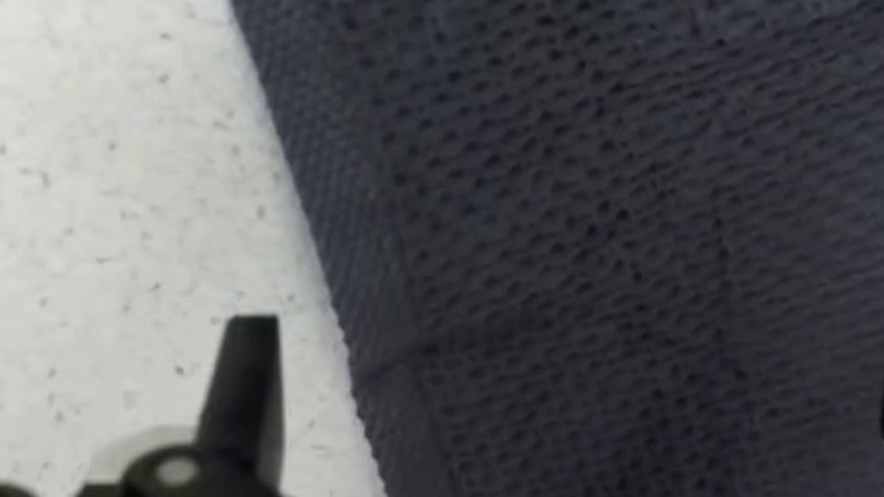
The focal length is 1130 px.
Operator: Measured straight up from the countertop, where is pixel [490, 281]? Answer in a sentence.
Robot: Pixel [490, 281] is 0.0 centimetres above the countertop.
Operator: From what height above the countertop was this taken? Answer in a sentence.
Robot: The camera is 22.4 centimetres above the countertop.
